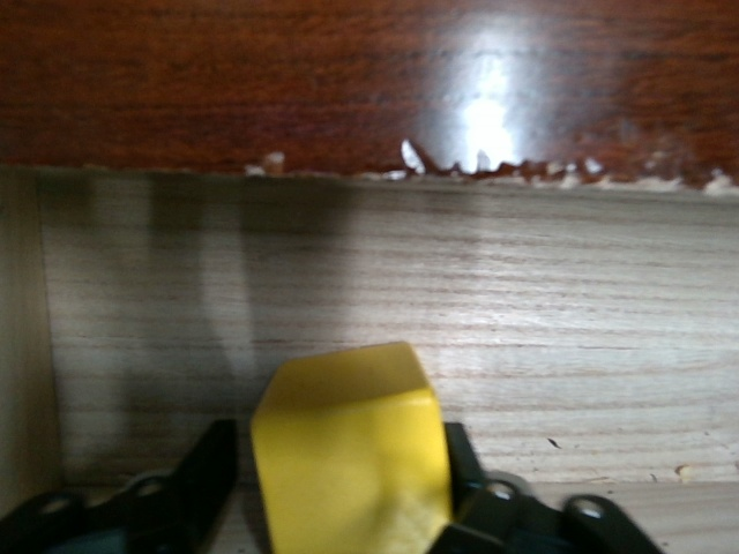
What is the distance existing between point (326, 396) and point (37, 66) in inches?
3.79

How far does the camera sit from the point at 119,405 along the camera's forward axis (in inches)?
6.27

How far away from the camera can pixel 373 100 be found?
68mm

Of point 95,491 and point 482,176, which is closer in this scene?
point 482,176

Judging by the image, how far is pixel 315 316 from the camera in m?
0.16

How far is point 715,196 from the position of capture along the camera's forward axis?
0.16 meters

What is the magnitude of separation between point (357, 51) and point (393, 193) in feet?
0.30

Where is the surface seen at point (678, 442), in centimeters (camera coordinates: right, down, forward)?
(12.1, 6.5, 17.5)

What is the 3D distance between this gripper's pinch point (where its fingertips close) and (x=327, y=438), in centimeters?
4.8

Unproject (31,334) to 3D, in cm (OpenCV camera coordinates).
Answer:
(-11.2, 1.8, 14.5)

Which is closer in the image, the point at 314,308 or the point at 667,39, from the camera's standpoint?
the point at 667,39

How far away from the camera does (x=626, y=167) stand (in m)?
0.07

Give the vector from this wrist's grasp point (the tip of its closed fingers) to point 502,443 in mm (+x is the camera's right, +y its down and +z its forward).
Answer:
(61, 4, 7)

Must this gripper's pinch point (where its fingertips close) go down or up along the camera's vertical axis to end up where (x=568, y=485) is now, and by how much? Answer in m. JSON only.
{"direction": "down", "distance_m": 0.021}

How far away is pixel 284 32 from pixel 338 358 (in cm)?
10.9

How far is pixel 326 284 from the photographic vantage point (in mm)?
159

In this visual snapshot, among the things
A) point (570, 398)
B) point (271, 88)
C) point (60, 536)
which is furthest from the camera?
point (570, 398)

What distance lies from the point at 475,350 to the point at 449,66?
0.12 metres

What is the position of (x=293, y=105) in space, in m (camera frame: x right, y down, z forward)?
(-0.012, -0.026, 0.068)

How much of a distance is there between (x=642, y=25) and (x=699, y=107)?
0.02 metres

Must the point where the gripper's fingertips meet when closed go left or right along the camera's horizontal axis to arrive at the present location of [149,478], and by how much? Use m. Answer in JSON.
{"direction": "left", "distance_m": 0.050}

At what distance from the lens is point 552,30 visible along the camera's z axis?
0.07 meters

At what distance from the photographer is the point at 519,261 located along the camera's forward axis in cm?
16.3

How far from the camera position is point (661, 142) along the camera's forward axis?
0.07 metres

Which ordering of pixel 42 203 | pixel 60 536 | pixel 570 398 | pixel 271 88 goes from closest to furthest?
pixel 271 88, pixel 60 536, pixel 42 203, pixel 570 398

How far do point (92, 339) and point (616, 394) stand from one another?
0.19 m

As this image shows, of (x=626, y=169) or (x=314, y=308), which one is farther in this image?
(x=314, y=308)
